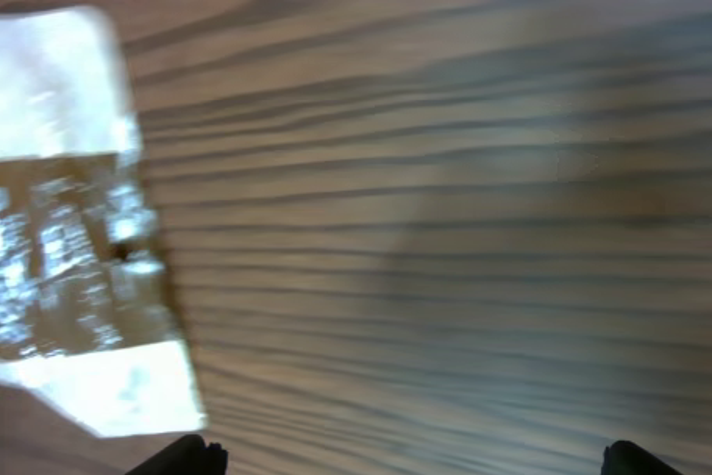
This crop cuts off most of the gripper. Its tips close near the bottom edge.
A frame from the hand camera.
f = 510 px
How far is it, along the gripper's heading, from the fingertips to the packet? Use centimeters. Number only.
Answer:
11.4
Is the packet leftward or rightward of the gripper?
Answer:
left
